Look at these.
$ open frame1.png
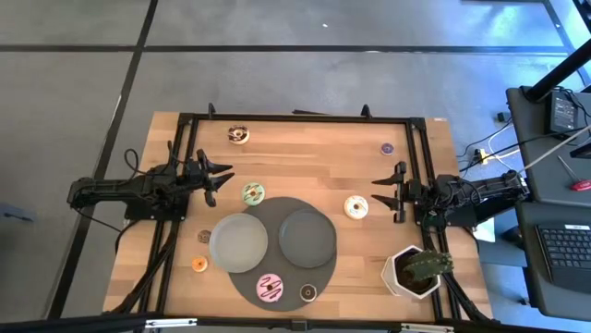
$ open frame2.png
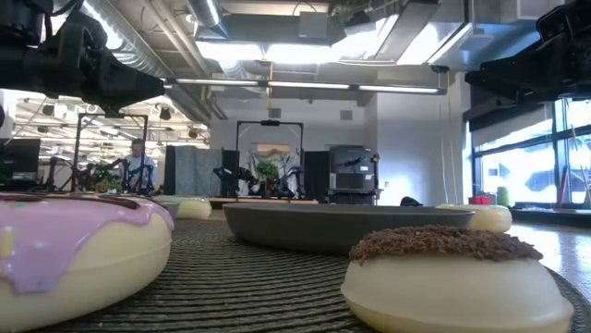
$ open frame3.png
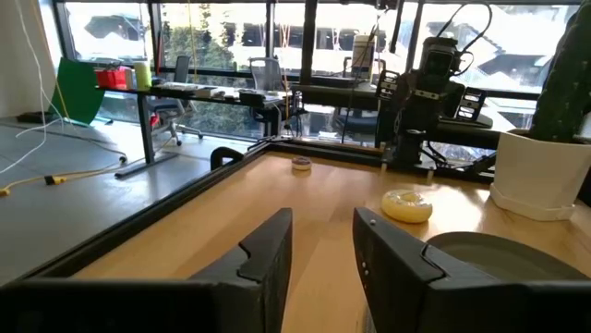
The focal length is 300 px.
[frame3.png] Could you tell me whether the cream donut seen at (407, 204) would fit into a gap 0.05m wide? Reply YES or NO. NO
